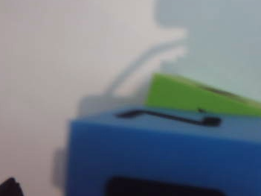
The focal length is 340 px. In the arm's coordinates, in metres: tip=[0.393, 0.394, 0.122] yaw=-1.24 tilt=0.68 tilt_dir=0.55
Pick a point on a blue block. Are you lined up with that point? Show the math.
Blue block: at (165, 181)
Spot straight below the gripper: (144, 192)
Error right in the picture: about 0.010 m
Error up in the picture: about 0.006 m
Picture right, in the arm's axes = (cos(yaw), sin(yaw)) = (cos(-1.24), sin(-1.24)) = (0.325, -0.946)
Picture up, in the arm's axes = (-sin(yaw), cos(yaw)) = (0.946, 0.325)
Move = error right * picture right + error up * picture up = 0.010 * (0.325, -0.946) + 0.006 * (0.946, 0.325) = (0.009, -0.008) m
Goal = tip + move = (0.393, 0.394) + (0.009, -0.008) = (0.402, 0.386) m
Distance to move = sqrt(0.009^2 + (-0.008)^2) = 0.012 m
Lined up (within 0.02 m)? 0.012 < 0.02, so yes
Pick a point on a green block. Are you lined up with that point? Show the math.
Green block: at (216, 101)
Spot straight below the gripper: (144, 192)
Error right in the picture: about 0.017 m
Error up in the picture: about 0.026 m
Picture right, in the arm's axes = (cos(yaw), sin(yaw)) = (cos(-1.24), sin(-1.24)) = (0.325, -0.946)
Picture up, in the arm's axes = (-sin(yaw), cos(yaw)) = (0.946, 0.325)
Move = error right * picture right + error up * picture up = 0.017 * (0.325, -0.946) + 0.026 * (0.946, 0.325) = (0.030, -0.008) m
Goal = tip + move = (0.393, 0.394) + (0.030, -0.008) = (0.423, 0.386) m
Distance to move = sqrt(0.030^2 + (-0.008)^2) = 0.031 m
Lined up (within 0.02 m)? 0.031 >= 0.02, so no
